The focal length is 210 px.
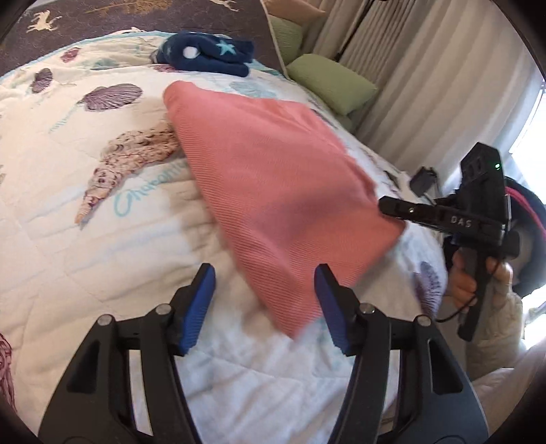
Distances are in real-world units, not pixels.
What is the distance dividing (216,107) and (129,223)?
142 mm

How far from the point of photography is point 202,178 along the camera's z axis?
14.3cm

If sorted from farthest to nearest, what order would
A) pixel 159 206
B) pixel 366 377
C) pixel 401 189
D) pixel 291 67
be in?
pixel 291 67 → pixel 401 189 → pixel 159 206 → pixel 366 377

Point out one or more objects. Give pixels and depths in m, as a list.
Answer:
- star (226,46): 0.344 m
- seashell-print bedspread (85,212): 0.112 m
- folded pink knit garment (273,178): 0.159 m

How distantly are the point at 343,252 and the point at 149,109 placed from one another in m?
0.274

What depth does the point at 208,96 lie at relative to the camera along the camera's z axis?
0.202m

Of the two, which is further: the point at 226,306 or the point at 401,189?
the point at 401,189

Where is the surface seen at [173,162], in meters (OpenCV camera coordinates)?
(-0.079, -0.047, 0.168)

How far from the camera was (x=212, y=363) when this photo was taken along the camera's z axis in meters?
0.089

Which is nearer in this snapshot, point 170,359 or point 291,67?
point 170,359

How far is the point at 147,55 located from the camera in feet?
1.575

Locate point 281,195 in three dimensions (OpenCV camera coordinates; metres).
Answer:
(0.013, -0.015, 0.151)

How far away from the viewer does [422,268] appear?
8.23 inches

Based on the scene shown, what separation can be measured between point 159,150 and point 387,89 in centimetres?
127.4

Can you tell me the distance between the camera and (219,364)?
0.296 feet

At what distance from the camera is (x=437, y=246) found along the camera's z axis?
281mm

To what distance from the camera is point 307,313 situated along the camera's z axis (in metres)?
0.108

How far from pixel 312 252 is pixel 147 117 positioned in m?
0.233
